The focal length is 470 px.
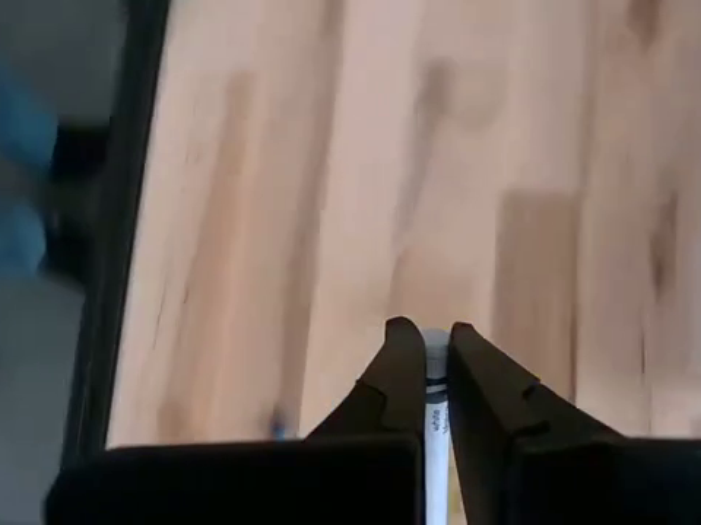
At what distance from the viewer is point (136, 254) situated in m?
0.252

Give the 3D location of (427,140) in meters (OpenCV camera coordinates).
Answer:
(0.039, -0.062, 0.237)

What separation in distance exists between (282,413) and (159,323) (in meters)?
0.077

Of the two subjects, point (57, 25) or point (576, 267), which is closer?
point (576, 267)

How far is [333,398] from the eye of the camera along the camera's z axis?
0.233m

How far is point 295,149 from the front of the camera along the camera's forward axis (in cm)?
24.6

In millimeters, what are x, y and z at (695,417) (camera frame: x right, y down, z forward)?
(164, 74, 208)

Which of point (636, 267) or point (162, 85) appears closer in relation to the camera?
point (636, 267)

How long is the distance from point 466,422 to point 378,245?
16.2 centimetres

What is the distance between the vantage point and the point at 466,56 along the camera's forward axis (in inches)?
9.37

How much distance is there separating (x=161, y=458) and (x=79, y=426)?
0.829 ft

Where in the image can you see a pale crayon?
[435,416]

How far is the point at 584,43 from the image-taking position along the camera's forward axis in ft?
0.755

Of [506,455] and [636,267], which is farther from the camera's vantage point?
[636,267]

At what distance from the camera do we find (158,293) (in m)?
0.249

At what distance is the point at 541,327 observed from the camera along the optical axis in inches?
8.74

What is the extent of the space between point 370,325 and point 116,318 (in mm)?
128

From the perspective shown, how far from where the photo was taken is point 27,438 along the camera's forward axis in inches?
28.20
